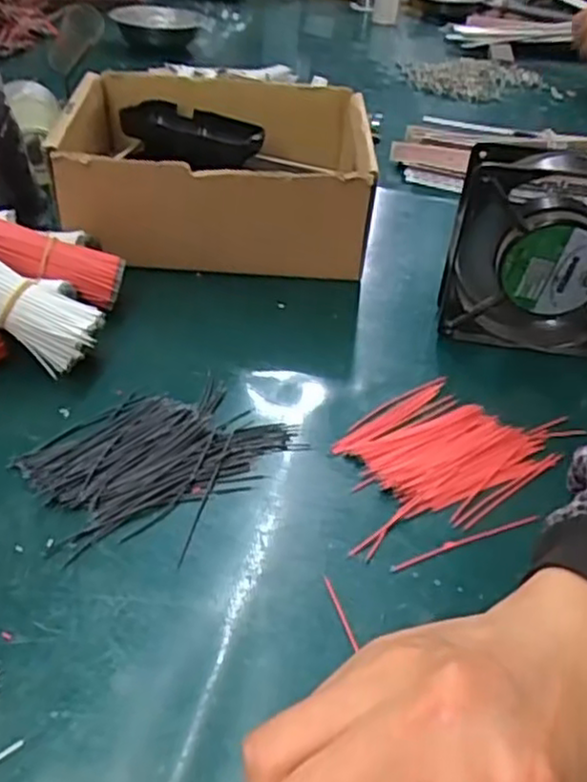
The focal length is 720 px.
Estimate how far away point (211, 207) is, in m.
0.507
